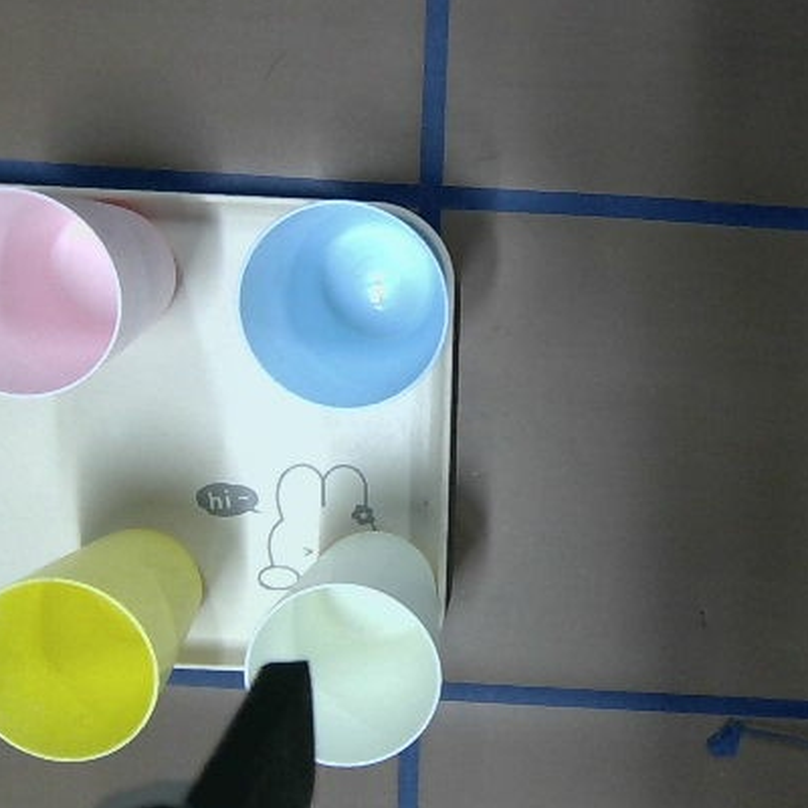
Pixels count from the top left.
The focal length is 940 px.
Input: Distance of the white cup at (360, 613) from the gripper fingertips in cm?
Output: Approx. 31.1 cm.
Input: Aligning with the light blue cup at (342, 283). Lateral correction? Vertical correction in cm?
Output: 10.0 cm to the left and 5.4 cm up.
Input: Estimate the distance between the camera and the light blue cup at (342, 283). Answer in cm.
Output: Approx. 41.8 cm.
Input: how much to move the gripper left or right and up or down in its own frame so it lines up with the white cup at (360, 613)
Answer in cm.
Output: 9.8 cm to the left and 10.3 cm down.
